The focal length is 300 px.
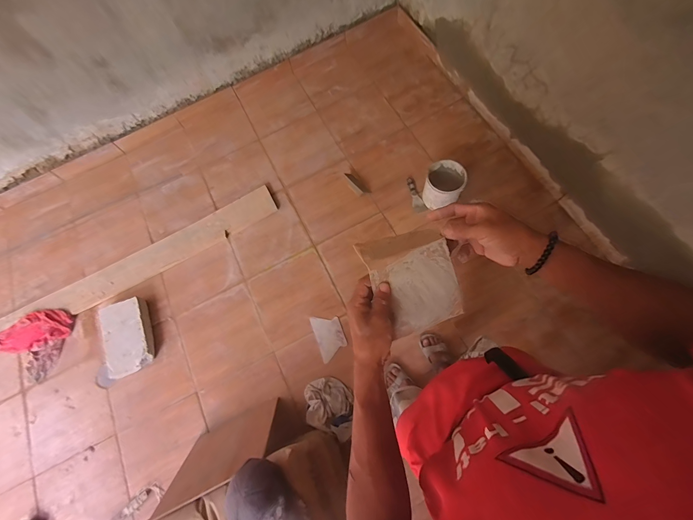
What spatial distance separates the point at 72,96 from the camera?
4.576 ft

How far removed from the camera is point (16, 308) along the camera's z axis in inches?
57.32

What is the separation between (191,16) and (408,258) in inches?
64.88

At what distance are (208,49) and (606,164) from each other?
184.9cm

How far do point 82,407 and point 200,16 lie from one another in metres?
1.845

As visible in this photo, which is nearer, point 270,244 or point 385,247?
point 385,247

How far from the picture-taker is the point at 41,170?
62.22 inches

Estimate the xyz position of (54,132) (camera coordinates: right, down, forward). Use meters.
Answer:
(-1.445, -0.633, 1.469)

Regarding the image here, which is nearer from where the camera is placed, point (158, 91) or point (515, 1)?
point (515, 1)

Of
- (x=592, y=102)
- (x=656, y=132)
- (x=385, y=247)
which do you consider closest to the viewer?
(x=385, y=247)

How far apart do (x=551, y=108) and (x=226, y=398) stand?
1843 millimetres

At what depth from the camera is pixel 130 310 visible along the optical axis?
1.369 metres

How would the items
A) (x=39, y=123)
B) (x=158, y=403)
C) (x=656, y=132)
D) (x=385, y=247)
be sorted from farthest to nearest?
(x=39, y=123), (x=158, y=403), (x=656, y=132), (x=385, y=247)

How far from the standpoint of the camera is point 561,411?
0.833 feet

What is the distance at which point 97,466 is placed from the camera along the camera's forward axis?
1219 mm

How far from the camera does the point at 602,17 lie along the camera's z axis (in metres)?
0.914

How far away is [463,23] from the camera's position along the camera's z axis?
1.416 metres

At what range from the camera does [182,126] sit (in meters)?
1.734

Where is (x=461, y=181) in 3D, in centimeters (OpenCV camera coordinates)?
(51.9, -35.2, 134.7)

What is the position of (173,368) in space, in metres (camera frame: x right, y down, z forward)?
(-0.774, 0.484, 1.329)

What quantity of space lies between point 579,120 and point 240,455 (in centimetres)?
176.4

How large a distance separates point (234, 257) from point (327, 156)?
0.737m
